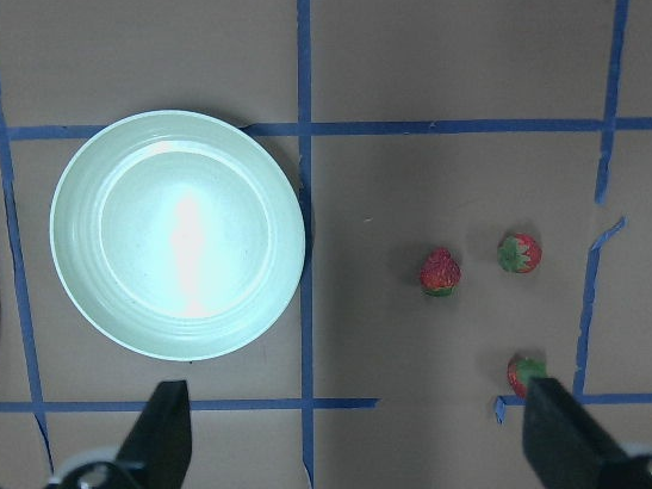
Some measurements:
Prompt: The strawberry seen at (440, 272) is fixed in place; which horizontal direction should the mint-green plate seen at (178, 223) be shifted to reach it?
Response: right

Prompt: Would the fingertips overshoot the mint-green plate seen at (178, 223) if the gripper advanced 20 cm? Write 1 for yes and 0 for no.
Response: 0

